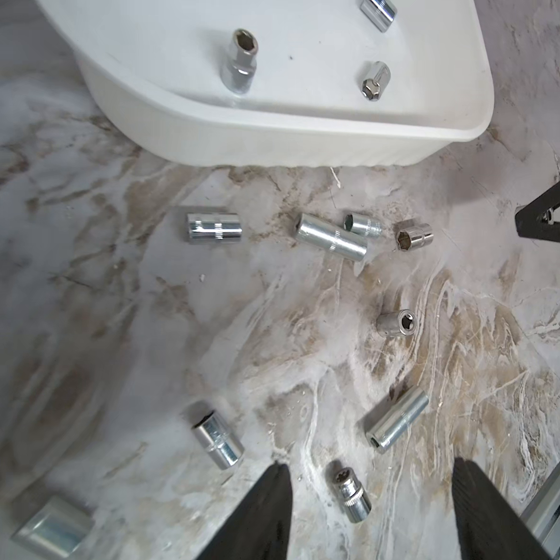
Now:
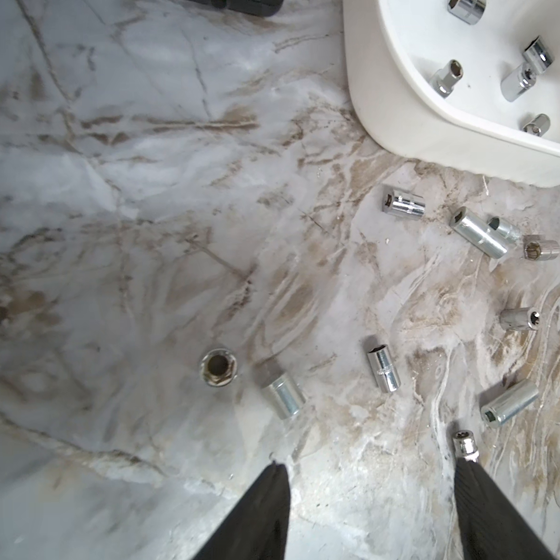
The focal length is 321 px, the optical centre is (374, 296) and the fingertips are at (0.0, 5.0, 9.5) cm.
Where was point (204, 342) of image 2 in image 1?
out of view
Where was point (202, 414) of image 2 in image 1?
out of view
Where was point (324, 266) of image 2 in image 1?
[103, 337]
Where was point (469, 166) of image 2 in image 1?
[299, 162]
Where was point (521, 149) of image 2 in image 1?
[337, 138]
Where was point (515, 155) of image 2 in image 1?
[337, 144]
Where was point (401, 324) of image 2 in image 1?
[241, 373]
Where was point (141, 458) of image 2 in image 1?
out of view
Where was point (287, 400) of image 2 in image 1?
[56, 538]
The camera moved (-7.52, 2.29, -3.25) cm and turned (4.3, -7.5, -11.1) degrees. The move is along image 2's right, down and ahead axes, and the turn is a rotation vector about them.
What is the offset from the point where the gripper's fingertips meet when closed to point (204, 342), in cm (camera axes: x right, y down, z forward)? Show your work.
Same point in image 1: out of view, so can't triangulate
Depth ≈ 15.9 cm
Right of the camera ≈ -8.4 cm
Down from the camera ≈ 2.1 cm
Offset = (right, down, depth) - fingertips = (-8.4, 2.1, 15.9) - (0.0, 5.0, 9.5) = (-8.4, -2.9, 6.4) cm
If I closed now, would that point be between the fingertips? no
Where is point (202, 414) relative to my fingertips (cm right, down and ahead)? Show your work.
Same point in image 1: out of view, so can't triangulate
Depth ≈ 15.6 cm
Right of the camera ≈ -8.3 cm
Down from the camera ≈ 5.3 cm
Offset = (right, down, depth) - fingertips = (-8.3, 5.3, 15.6) - (0.0, 5.0, 9.5) = (-8.3, 0.3, 6.1) cm
If I closed now, would that point be between the fingertips? no
